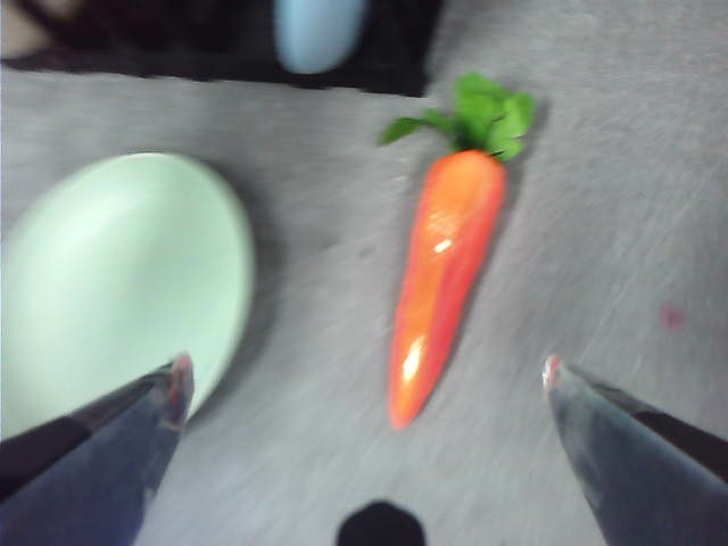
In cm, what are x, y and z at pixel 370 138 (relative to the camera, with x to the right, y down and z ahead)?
(-0.2, -8.3, 32.0)

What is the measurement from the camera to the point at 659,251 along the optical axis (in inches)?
9.83

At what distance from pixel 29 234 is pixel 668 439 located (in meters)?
0.431

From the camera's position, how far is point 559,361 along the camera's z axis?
0.820 ft

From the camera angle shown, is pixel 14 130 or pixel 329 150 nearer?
pixel 329 150

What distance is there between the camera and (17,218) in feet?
1.293

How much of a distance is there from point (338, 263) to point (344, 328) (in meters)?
0.039

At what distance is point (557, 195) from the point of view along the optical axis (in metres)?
0.273

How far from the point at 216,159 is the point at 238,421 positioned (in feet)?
0.576

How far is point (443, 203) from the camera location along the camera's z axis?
0.254 meters

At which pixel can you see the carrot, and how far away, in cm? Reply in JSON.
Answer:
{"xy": [443, 279], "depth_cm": 24.9}

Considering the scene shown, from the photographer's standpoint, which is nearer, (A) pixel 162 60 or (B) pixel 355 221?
(B) pixel 355 221

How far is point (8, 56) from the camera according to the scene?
40.8cm

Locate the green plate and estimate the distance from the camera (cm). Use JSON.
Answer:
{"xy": [115, 286], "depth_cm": 34.5}

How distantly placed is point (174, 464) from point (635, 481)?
26.6 centimetres

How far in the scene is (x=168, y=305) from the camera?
0.326 meters

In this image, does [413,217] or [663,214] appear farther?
[413,217]

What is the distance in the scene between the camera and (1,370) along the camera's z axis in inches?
13.90

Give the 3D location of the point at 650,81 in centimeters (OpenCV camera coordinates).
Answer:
(14.8, -10.2, 27.6)
